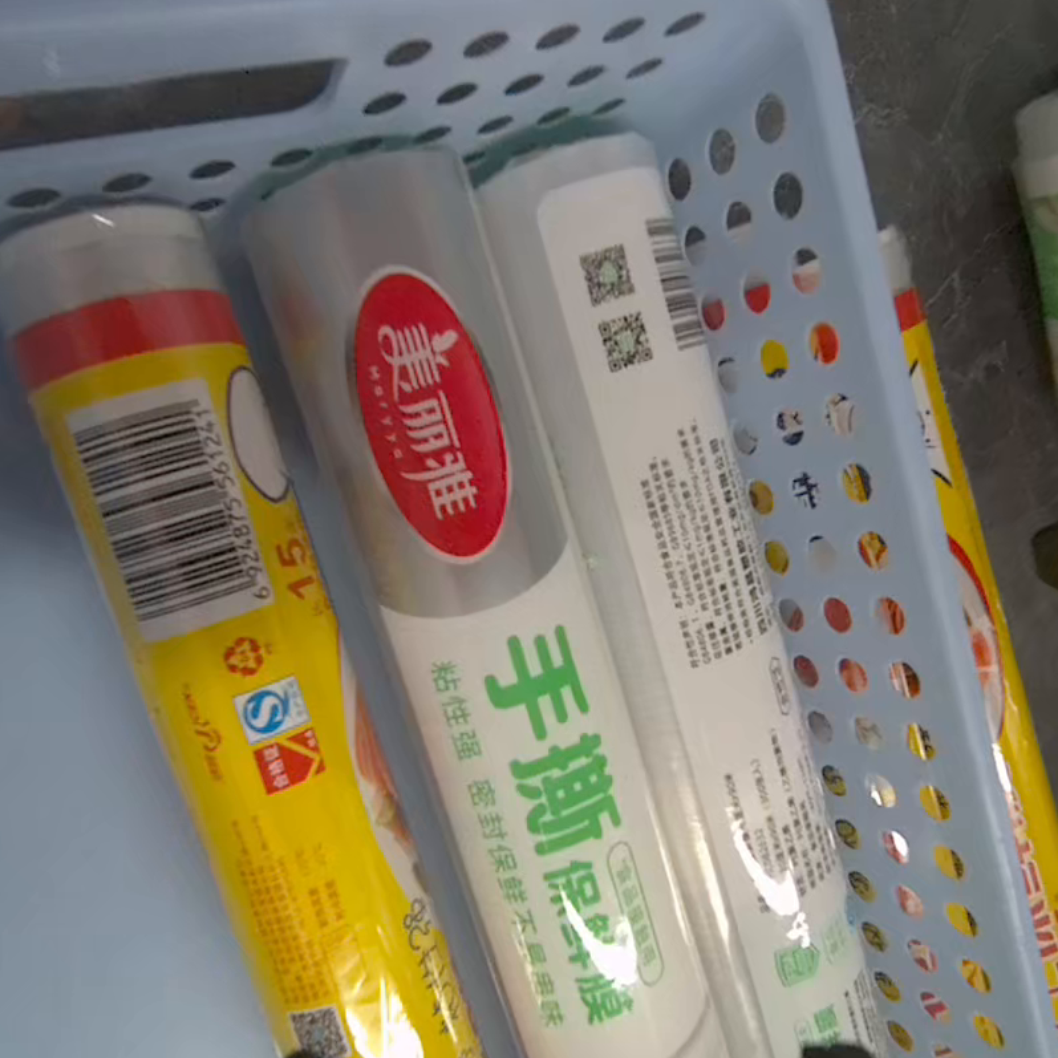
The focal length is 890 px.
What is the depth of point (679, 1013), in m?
0.200
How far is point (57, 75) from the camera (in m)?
0.120
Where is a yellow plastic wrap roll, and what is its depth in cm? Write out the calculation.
Location: (110, 298)
Edge pixels: (212, 862), (393, 794)
Apparent span = √((393 - 212)² + (862 - 794)²) = 193 px
Physical span ≈ 3.6 cm
Distance = focal length · physical span / apparent span = 890 · 3.6 / 193 = 16.6 cm
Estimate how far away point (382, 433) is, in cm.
17.2
